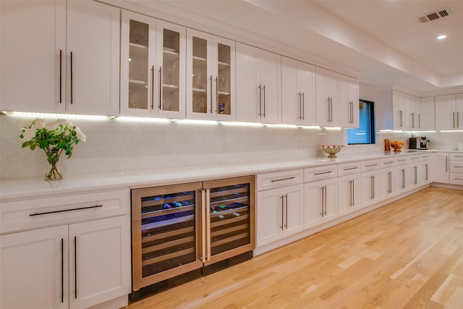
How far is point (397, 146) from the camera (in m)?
5.617
